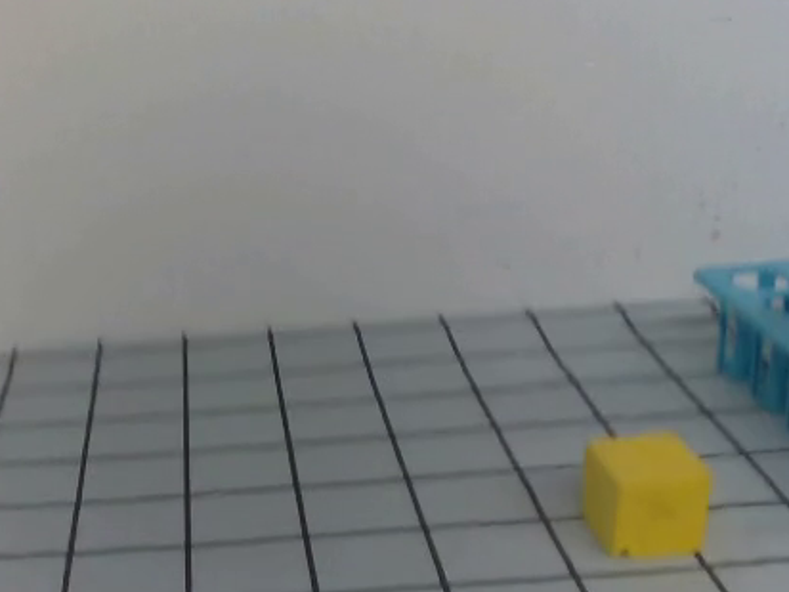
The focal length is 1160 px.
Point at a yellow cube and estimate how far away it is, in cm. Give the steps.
Location: (644, 493)
Endpoints: (581, 495), (709, 495)
Span in pixels = 709 − 581 = 128 px
Real span ≈ 5.2 cm
Depth = focal length × real span ÷ span in pixels = 1160 × 5.2 ÷ 128 = 47.1 cm
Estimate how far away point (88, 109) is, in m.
0.658
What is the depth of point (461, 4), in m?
0.629
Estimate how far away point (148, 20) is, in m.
0.634
